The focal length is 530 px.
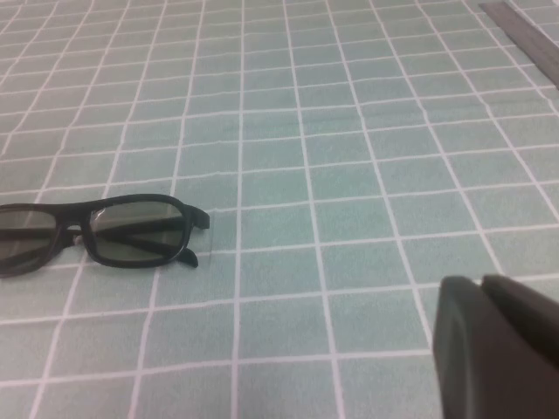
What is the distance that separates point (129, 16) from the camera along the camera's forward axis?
65.3 cm

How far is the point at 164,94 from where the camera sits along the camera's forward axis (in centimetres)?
49.3

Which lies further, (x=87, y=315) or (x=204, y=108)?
(x=204, y=108)

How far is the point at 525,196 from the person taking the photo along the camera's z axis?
1.157 feet

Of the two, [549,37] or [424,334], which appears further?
[549,37]

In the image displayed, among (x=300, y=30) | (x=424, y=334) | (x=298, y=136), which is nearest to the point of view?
(x=424, y=334)

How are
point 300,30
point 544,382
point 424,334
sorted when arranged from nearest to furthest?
1. point 544,382
2. point 424,334
3. point 300,30

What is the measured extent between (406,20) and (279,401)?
18.26 inches

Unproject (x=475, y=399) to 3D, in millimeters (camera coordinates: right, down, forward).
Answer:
(20, 18, 54)

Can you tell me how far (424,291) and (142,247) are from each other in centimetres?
17.4

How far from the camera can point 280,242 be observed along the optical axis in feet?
1.101

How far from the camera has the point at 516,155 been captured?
0.386 m

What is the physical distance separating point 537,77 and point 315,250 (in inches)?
11.15

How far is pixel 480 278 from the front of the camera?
30.4 cm

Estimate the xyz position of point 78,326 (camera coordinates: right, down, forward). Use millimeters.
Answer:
(-110, 59, 295)

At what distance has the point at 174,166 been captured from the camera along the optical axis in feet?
1.335

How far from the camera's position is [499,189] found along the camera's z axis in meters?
0.359

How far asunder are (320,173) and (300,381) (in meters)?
0.168

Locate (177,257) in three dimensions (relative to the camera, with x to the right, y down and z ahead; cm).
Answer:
(-6.2, 2.3, 32.6)

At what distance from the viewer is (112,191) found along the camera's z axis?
15.30 inches

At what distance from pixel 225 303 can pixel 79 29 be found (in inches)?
18.81

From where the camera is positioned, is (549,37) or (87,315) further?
(549,37)

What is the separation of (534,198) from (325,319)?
0.557ft
